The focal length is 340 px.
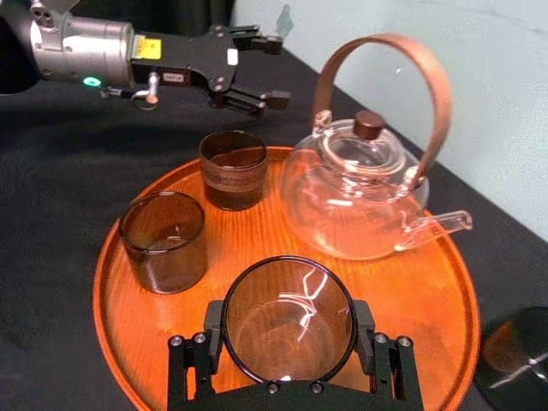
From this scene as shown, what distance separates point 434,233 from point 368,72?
0.381m

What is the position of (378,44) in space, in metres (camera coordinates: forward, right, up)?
(0.536, 0.163, 0.266)

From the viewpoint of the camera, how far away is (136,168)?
1.349ft

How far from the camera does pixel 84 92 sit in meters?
0.538

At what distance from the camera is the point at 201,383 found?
142mm

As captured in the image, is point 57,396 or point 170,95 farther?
point 170,95

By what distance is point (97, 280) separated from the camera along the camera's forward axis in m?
0.272

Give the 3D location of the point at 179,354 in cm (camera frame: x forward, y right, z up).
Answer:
(14.7, -4.3, -6.3)

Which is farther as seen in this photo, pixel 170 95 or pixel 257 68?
pixel 257 68

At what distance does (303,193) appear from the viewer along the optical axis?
1.008ft

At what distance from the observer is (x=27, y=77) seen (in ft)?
1.001

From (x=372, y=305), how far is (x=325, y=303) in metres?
0.118

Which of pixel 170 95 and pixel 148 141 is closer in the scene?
pixel 148 141

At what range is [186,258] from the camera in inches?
10.36

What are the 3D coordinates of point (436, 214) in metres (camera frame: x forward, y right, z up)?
(0.397, 0.189, -0.004)

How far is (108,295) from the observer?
27.8cm

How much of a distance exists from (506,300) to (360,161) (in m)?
0.193

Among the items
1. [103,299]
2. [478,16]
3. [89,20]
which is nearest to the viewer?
[103,299]

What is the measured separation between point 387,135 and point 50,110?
0.474 m

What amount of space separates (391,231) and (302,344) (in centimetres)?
14.2

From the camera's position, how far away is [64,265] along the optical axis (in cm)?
30.1

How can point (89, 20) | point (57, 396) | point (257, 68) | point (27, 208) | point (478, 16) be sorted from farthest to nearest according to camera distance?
point (257, 68) > point (478, 16) > point (27, 208) > point (89, 20) > point (57, 396)

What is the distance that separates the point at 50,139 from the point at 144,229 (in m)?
0.251
